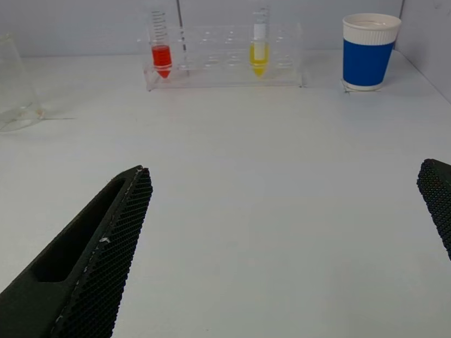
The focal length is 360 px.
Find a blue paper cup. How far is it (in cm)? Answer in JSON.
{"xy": [370, 32], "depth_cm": 45.6}
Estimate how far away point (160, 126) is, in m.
0.45
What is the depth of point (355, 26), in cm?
46.1
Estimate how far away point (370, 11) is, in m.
0.63
